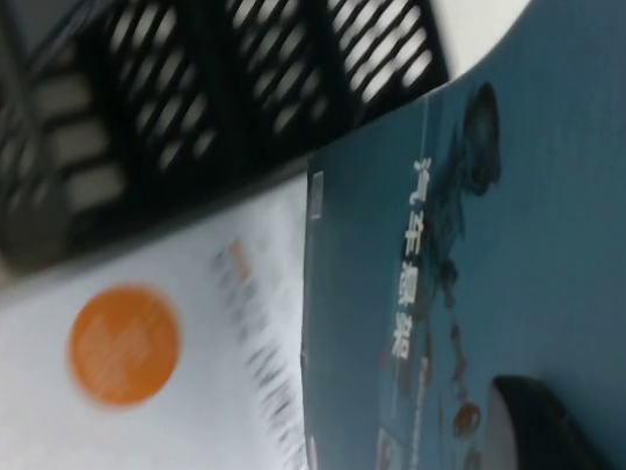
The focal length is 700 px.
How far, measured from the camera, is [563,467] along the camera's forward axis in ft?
0.272

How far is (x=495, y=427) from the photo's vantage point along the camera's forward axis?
4.22 inches

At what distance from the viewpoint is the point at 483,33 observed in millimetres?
718

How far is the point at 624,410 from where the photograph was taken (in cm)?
9.1

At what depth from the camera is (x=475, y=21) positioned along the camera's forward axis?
0.713 metres

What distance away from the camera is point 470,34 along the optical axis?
2.315 feet
